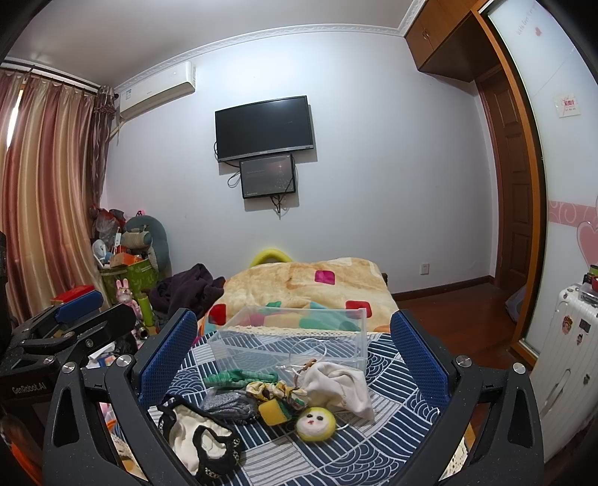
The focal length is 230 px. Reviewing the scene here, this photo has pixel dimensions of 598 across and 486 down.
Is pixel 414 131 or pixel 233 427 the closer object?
pixel 233 427

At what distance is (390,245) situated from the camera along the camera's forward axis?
1.699m

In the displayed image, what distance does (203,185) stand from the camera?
169.2 centimetres

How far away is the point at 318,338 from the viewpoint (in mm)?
455

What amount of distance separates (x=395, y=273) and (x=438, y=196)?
736mm

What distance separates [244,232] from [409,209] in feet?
4.275

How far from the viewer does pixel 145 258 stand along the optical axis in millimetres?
1618

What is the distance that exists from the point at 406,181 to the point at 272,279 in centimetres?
132.2

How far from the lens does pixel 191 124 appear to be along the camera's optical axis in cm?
159.2

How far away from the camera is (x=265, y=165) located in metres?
1.565

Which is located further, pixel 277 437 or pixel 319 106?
pixel 319 106

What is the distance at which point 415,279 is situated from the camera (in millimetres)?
1744

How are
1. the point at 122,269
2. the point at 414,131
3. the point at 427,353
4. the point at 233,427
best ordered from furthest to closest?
the point at 414,131 → the point at 122,269 → the point at 233,427 → the point at 427,353

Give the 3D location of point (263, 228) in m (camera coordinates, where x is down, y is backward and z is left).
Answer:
(-0.153, -1.734, 0.216)

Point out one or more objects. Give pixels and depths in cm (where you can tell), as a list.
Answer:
- clear plastic box (295, 336)
- grey glittery pouch (228, 404): 24.7 cm
- white suitcase (561, 358)
- blue patterned cloth (392, 388): 27.7 cm
- white cloth bag (340, 385): 24.4 cm
- yellow sponge (272, 411): 21.5 cm

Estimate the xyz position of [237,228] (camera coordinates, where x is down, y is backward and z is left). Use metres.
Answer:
(-0.153, -1.745, 0.421)

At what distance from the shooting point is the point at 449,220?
1618mm

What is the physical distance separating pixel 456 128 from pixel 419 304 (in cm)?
158.5
